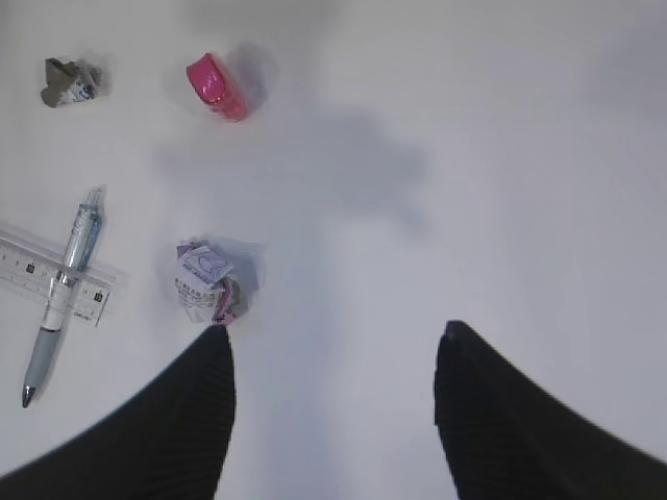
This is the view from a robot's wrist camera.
**Question:** Suppose the arm on whichever side of the frame is closer handles the pink sharpener. Is that the left-side arm?
**Answer:** yes

**Question:** Would the NumPy slice img[:, img.shape[1] // 2:] include the pink sharpener?
**Answer:** no

